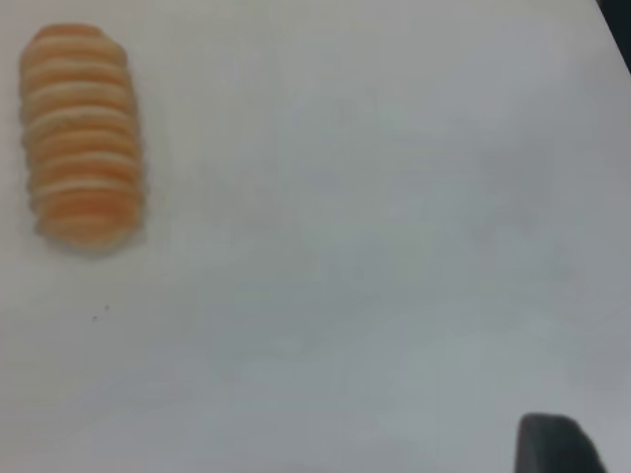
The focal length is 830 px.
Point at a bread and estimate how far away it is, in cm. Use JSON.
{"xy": [84, 135], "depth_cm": 45.4}
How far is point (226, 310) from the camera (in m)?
0.453
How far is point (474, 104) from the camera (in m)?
0.515
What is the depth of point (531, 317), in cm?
45.4
